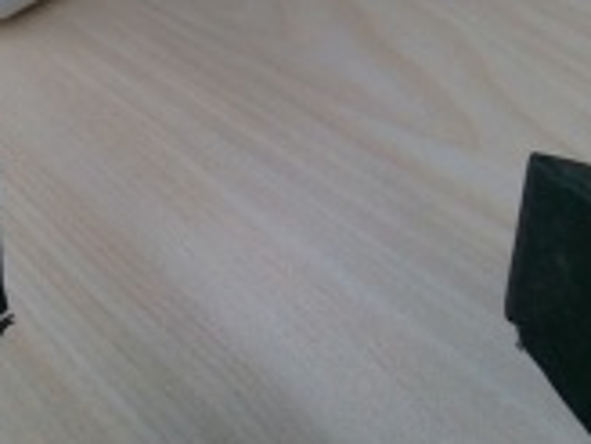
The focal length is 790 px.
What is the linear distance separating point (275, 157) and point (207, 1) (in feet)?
0.184

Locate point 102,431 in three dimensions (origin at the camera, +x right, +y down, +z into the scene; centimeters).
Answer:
(-3.7, 4.0, 15.0)

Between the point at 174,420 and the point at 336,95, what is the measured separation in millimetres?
88

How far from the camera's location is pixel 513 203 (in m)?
0.182

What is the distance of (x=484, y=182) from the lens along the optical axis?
18.4 cm

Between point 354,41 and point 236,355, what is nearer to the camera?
point 236,355

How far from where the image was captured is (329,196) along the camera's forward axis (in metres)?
0.180

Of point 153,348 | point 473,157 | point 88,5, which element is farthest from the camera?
point 88,5

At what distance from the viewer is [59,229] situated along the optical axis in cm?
17.2

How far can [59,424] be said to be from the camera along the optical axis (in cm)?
15.0

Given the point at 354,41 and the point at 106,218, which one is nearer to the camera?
the point at 106,218

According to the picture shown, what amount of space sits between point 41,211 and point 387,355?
82 millimetres

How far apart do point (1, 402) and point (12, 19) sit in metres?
0.108

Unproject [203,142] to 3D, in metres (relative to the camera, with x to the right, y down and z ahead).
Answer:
(-0.022, -0.019, 0.187)

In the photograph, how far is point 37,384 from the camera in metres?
0.153

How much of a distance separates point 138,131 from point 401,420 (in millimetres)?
88

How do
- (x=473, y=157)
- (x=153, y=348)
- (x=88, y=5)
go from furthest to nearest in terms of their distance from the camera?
1. (x=88, y=5)
2. (x=473, y=157)
3. (x=153, y=348)

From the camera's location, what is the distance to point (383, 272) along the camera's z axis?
171 millimetres

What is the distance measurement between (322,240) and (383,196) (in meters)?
0.018

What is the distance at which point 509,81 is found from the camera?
201 millimetres

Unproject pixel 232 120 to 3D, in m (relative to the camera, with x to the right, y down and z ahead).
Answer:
(-0.016, -0.025, 0.190)

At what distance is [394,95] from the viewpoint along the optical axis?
0.197 m
